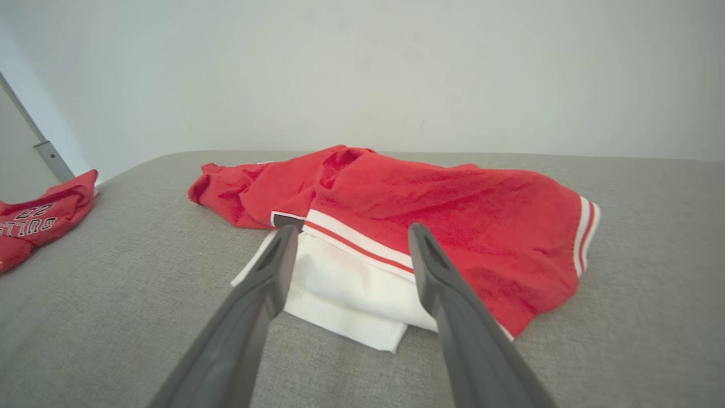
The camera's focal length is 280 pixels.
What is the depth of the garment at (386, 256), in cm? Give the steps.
Real size ≈ 12.6 cm
Edges: (374, 347), (400, 160)
Size in the image = √((400 - 374)² + (347 - 160)²) = 189 px
Depth = focal length × real size / size in the image = 280 × 12.6 / 189 = 18.7 cm
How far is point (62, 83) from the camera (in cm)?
77.4
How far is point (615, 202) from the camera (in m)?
0.248
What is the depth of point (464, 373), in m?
0.062
